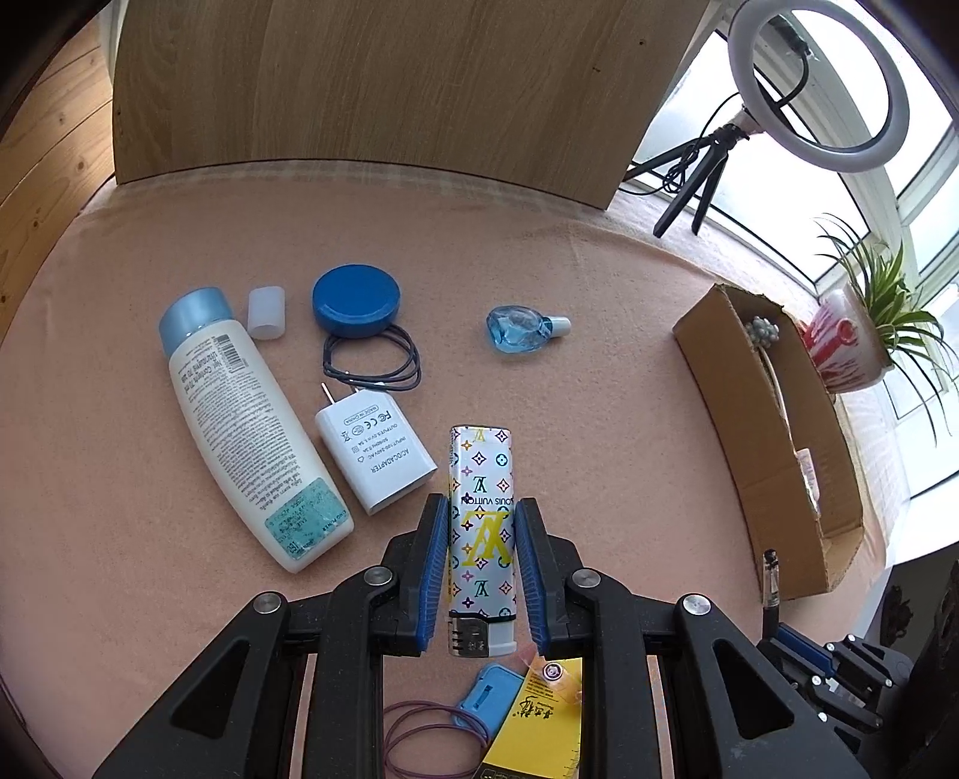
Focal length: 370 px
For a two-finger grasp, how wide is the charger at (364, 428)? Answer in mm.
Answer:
34
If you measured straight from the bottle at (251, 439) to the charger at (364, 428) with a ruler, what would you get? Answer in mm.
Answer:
48
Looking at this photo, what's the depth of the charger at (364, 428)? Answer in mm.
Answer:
145
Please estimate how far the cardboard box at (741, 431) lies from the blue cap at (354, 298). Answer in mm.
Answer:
275
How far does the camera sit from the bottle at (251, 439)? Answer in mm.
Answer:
124
